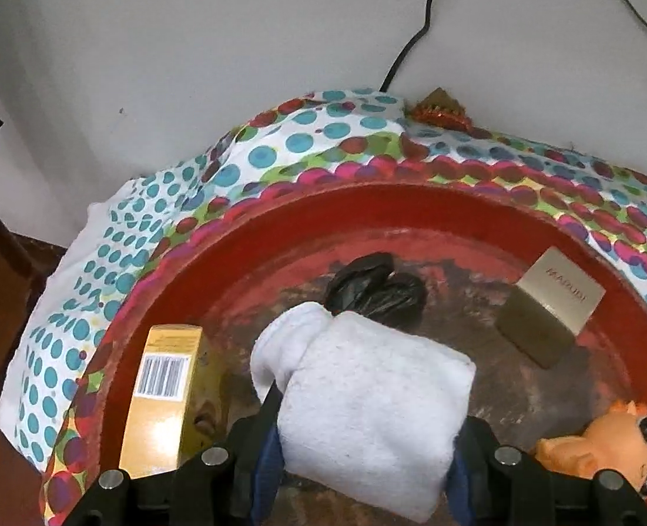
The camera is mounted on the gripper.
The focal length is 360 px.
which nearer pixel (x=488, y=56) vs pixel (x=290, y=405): pixel (x=290, y=405)
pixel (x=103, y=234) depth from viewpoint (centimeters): 53
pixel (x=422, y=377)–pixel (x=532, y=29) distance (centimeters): 35
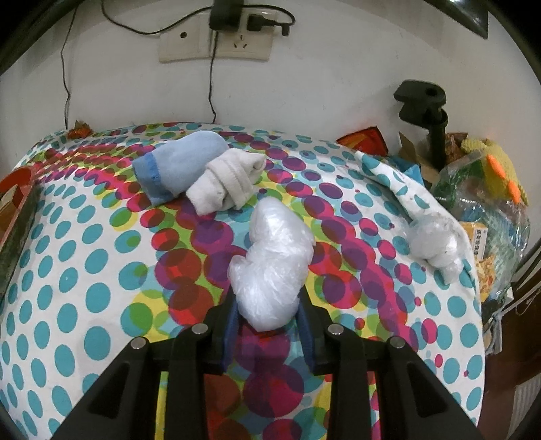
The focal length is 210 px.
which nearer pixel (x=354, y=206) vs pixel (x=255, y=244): pixel (x=255, y=244)
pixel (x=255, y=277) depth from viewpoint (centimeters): 10
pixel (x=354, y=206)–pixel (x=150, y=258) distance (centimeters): 20
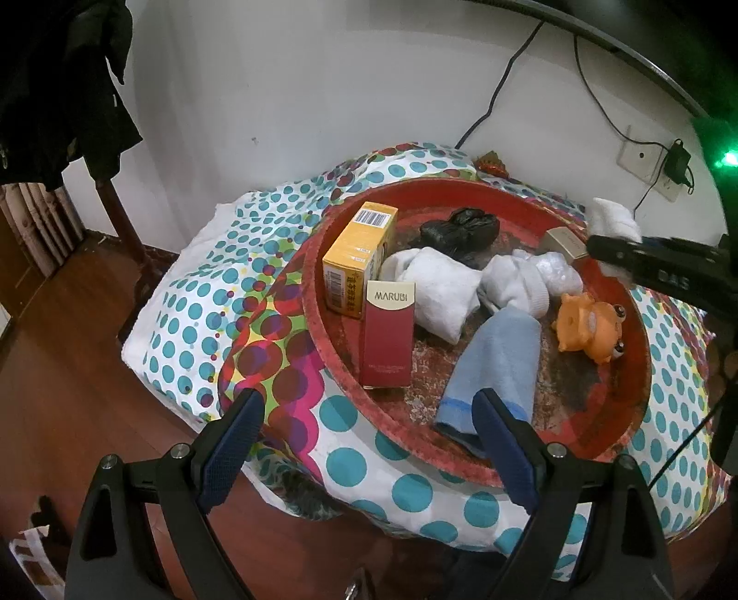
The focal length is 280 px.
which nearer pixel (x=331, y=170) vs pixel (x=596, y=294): pixel (x=596, y=294)
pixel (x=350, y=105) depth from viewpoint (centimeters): 42
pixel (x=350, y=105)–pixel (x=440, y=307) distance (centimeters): 46
